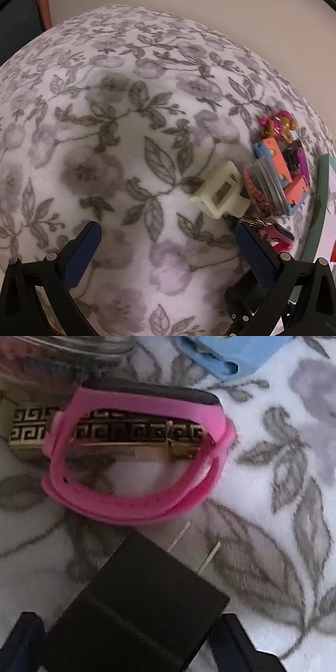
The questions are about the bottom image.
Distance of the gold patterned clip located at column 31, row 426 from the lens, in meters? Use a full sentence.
Seen from the camera, the gold patterned clip located at column 31, row 426 lies at a depth of 0.135 meters.

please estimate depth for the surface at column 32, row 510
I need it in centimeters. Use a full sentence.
In camera coordinates, the surface at column 32, row 510 has a depth of 14.0 centimeters.

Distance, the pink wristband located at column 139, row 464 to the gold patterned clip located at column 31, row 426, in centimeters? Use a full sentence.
As the crow flies, the pink wristband located at column 139, row 464 to the gold patterned clip located at column 31, row 426 is 4.6 centimeters.

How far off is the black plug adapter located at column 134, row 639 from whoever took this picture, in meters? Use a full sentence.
From the lens, the black plug adapter located at column 134, row 639 is about 0.098 meters away.

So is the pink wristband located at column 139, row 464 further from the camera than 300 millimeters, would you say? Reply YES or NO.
NO.

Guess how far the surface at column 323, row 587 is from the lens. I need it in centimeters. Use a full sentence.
Seen from the camera, the surface at column 323, row 587 lies at a depth of 12.6 centimeters.

